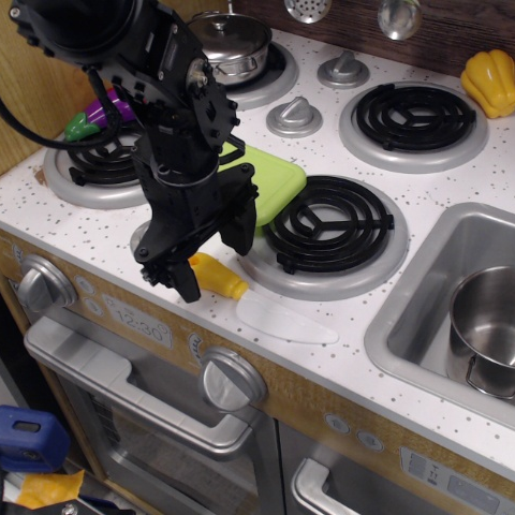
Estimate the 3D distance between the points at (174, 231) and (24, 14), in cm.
16.7
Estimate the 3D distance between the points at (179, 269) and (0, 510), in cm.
18.1
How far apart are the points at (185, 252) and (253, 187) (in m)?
0.069
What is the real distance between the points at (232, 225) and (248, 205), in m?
0.028
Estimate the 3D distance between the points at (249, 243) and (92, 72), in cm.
19.0
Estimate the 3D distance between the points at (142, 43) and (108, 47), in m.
0.035
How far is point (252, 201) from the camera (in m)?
0.443
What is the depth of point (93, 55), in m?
0.255
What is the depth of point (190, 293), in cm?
43.9
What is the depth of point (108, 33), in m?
0.250
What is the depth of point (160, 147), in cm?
36.4
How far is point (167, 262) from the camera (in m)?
0.411
